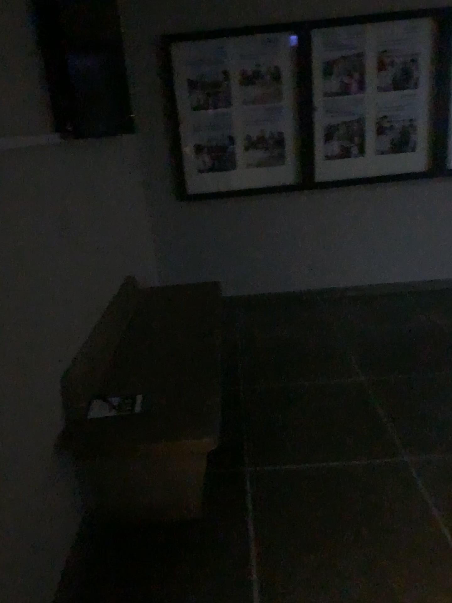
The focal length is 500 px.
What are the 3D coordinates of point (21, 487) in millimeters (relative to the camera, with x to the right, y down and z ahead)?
(-584, 552, 1431)

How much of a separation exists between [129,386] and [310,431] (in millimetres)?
917

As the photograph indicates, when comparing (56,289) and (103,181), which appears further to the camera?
(103,181)

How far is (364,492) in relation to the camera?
1.95 m

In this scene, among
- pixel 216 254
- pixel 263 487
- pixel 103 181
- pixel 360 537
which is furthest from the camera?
pixel 216 254

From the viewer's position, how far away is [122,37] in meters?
3.42

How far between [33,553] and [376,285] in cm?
326

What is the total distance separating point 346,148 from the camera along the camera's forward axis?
12.2 ft

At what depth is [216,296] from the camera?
2.95 meters

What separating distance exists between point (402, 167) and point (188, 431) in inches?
115

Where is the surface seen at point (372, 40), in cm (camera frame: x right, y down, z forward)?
(102, -177, 348)

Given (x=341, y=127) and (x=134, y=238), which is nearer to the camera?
(x=134, y=238)

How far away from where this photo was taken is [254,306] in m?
3.94

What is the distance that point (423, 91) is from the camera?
3578 mm

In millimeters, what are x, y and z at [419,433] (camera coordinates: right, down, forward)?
(880, 627, 2264)

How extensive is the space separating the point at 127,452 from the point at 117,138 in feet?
7.15

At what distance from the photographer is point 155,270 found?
3980 millimetres

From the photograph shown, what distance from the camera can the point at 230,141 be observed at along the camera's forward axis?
12.1ft

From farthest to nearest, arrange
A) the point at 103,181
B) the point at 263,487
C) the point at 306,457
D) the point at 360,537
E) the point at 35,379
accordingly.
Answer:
the point at 103,181
the point at 306,457
the point at 263,487
the point at 360,537
the point at 35,379

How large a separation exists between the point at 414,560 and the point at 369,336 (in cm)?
176

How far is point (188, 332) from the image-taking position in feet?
8.00

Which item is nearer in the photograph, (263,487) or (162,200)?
(263,487)

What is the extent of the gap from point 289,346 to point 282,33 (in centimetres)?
215
